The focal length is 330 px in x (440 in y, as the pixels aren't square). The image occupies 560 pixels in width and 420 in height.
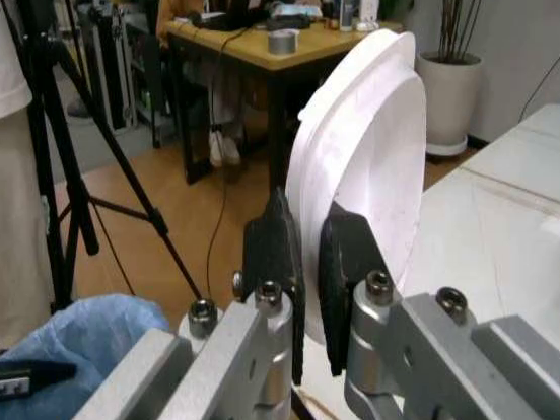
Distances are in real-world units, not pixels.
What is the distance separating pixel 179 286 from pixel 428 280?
1300mm

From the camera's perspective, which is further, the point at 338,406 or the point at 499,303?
the point at 499,303

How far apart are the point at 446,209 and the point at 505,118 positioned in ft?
7.36

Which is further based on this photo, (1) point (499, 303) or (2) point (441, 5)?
(2) point (441, 5)

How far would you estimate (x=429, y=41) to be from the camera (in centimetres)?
251.1

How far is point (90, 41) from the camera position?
2.42 m

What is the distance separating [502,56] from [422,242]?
90.97 inches

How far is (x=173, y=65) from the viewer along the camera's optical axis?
5.785ft

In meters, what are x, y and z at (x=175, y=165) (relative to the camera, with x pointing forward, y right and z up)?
(2.249, -0.729, 0.232)

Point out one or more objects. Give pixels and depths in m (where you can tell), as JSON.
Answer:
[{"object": "worktop", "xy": [520, 235], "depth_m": 0.403}, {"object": "blue bag", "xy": [105, 332]}]

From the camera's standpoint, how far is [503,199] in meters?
0.46

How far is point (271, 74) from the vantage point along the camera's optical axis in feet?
3.81

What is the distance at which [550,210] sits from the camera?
439mm

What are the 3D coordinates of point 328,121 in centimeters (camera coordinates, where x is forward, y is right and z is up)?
(12.8, 1.9, 2.6)

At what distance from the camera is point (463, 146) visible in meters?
2.25

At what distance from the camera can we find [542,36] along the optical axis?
198.9cm

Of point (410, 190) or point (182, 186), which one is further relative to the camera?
point (182, 186)

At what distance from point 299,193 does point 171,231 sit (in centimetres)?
172.9
